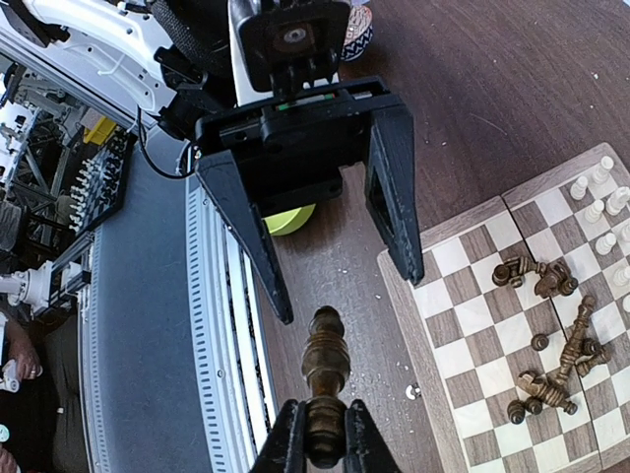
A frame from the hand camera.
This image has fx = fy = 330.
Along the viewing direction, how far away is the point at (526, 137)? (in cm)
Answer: 32.3 cm
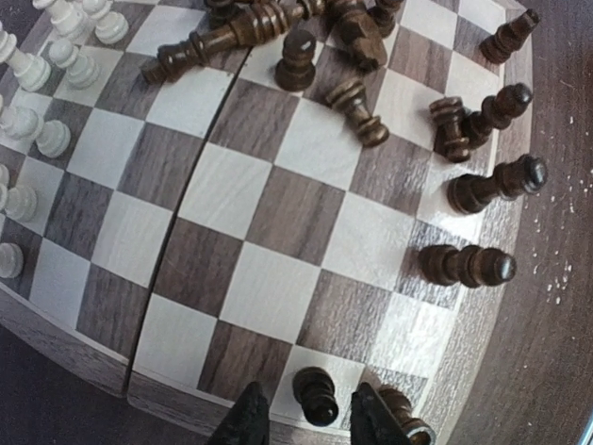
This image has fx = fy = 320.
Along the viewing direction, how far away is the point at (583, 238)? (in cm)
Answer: 15.4 cm
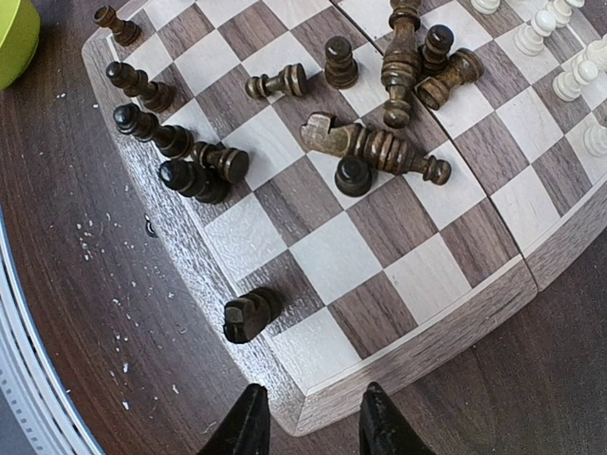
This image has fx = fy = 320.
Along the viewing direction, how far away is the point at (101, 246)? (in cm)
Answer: 18.6 cm
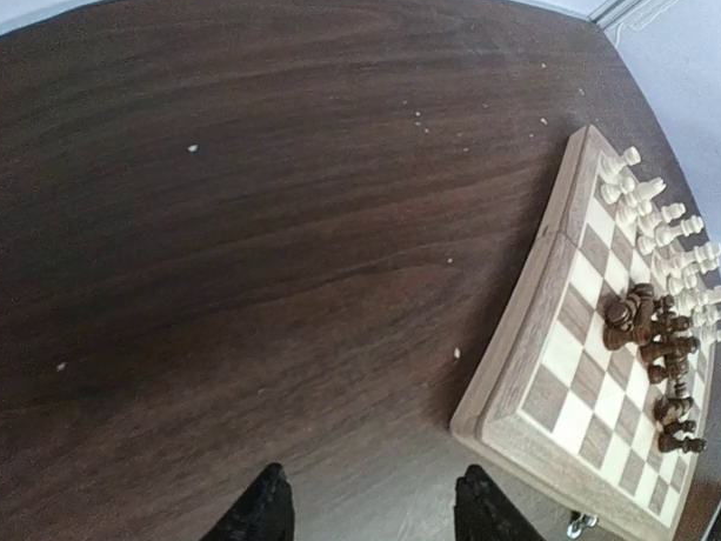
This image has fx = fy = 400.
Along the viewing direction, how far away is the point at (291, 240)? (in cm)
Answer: 19.3 cm
